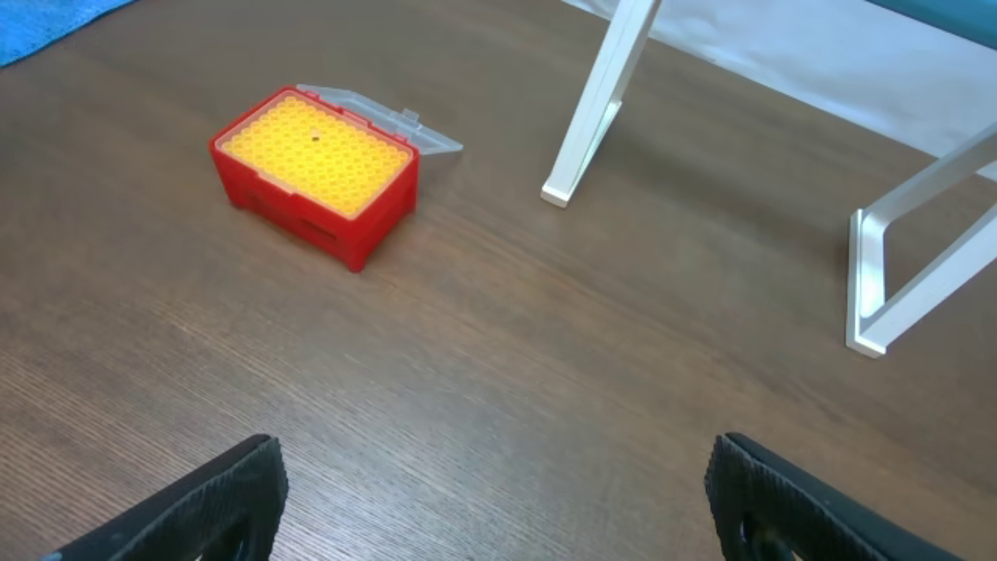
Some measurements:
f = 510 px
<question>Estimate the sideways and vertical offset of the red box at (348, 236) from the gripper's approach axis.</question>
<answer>Left by 0.104 m, down by 0.060 m.</answer>
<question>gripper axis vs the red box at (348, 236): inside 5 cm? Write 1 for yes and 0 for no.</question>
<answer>0</answer>
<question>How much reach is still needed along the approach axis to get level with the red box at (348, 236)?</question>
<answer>Roughly 0.242 m.</answer>
